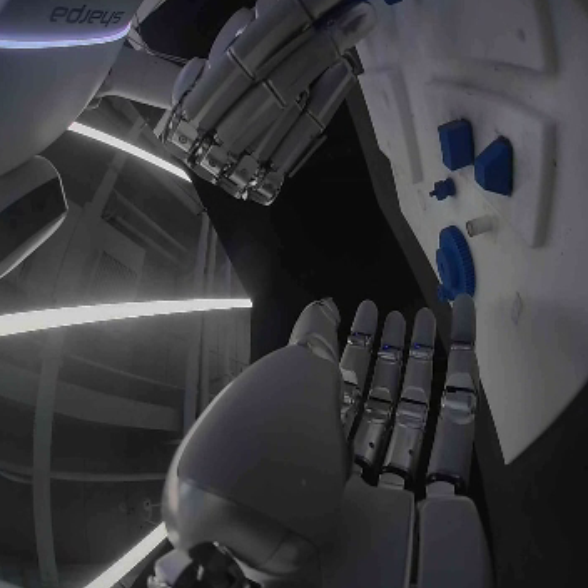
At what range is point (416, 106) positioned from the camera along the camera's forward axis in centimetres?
16.5

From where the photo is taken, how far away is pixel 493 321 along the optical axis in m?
0.132

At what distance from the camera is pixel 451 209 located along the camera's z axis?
16.6cm

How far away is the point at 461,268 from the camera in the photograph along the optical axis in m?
0.156

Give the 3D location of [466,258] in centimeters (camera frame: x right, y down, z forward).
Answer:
(13.9, -2.8, 15.1)

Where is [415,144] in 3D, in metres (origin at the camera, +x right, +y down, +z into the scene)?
(0.122, -0.127, 0.198)

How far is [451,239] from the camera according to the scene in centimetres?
16.3

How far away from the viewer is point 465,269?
152 millimetres

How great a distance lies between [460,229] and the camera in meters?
0.161

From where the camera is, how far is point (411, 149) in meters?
0.201

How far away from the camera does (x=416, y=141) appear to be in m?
0.195
